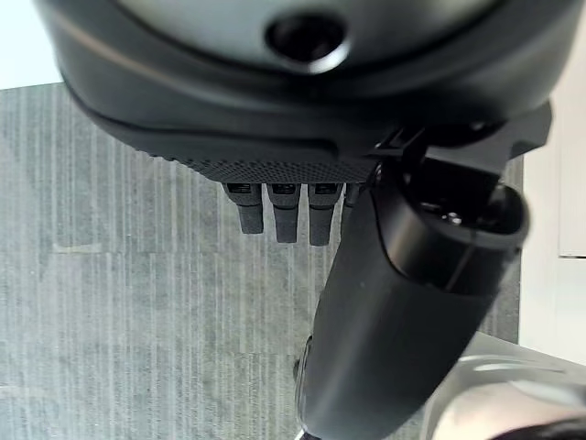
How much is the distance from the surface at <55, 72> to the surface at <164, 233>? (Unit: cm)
roughly 38.9 cm
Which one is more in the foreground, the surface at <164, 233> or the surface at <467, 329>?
the surface at <467, 329>
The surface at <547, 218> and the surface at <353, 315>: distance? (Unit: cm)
roughly 56.2 cm
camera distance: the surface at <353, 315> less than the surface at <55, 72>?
yes
